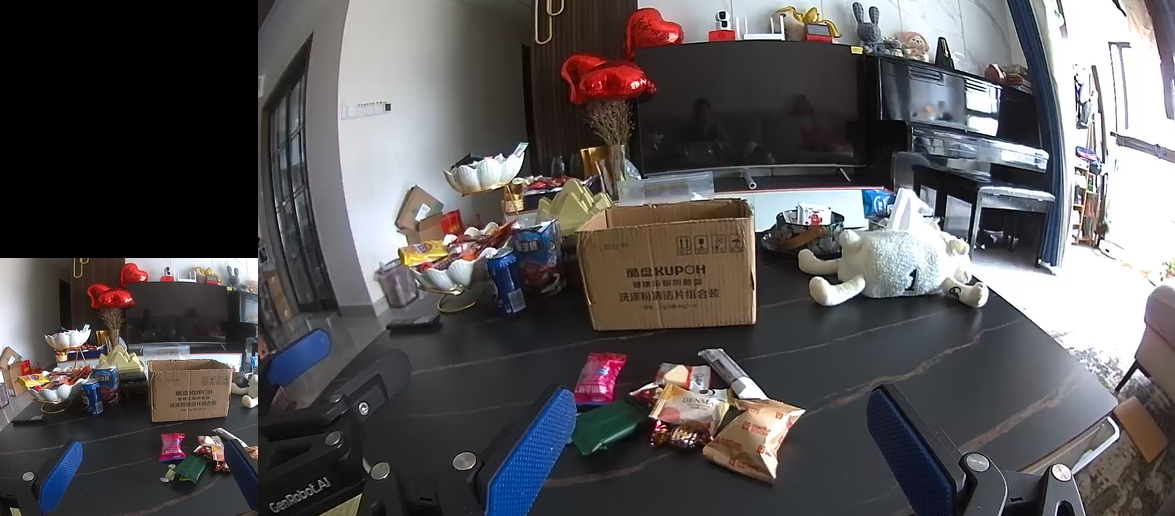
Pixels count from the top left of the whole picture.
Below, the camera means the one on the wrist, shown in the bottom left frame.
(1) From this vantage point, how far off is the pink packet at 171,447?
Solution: The pink packet at 171,447 lies at roughly 13.7 in from the camera.
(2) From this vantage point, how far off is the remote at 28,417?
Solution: The remote at 28,417 lies at roughly 21.5 in from the camera.
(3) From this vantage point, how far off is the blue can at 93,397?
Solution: The blue can at 93,397 lies at roughly 20.8 in from the camera.
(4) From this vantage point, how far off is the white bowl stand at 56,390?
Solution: The white bowl stand at 56,390 lies at roughly 20.4 in from the camera.
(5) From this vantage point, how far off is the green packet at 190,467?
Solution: The green packet at 190,467 lies at roughly 11.2 in from the camera.
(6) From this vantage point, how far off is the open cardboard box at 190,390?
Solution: The open cardboard box at 190,390 lies at roughly 16.9 in from the camera.
